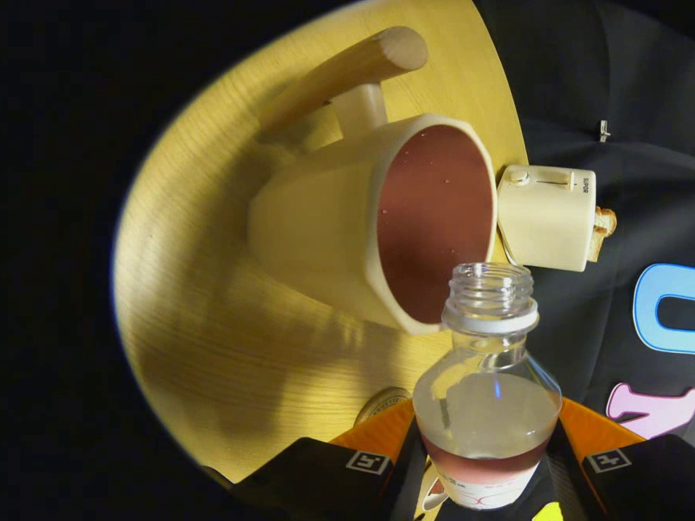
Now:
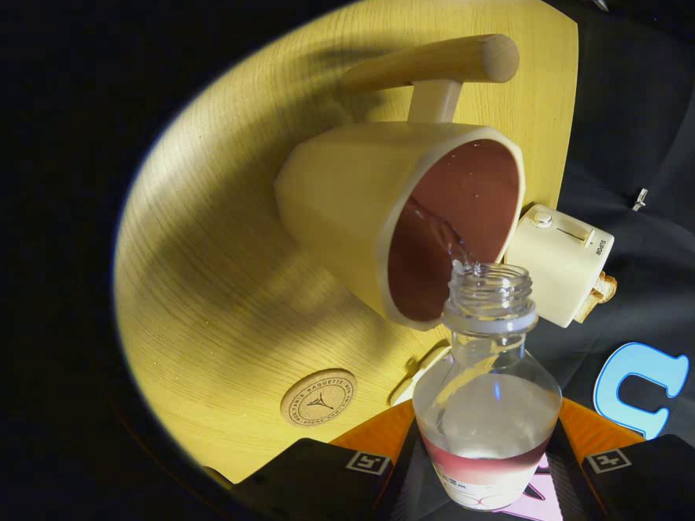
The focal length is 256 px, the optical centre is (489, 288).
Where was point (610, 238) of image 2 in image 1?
[591, 173]
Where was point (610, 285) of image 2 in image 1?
[609, 217]
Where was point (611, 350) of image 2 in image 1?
[635, 278]
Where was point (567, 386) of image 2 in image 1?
[605, 328]
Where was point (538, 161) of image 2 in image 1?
[491, 125]
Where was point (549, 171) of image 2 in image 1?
[507, 131]
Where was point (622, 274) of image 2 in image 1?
[616, 203]
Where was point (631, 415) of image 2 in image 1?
[679, 339]
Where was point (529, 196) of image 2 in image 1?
[498, 162]
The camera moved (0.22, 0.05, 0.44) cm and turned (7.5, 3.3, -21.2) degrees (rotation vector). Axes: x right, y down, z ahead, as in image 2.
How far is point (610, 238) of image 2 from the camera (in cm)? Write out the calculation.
Match in image 1: (591, 173)
Lens distortion: too large to triangulate
Estimated depth ≈ 38.7 cm
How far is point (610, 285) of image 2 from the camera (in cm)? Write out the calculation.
Match in image 1: (609, 217)
Lens distortion: too large to triangulate
Estimated depth ≈ 44.8 cm
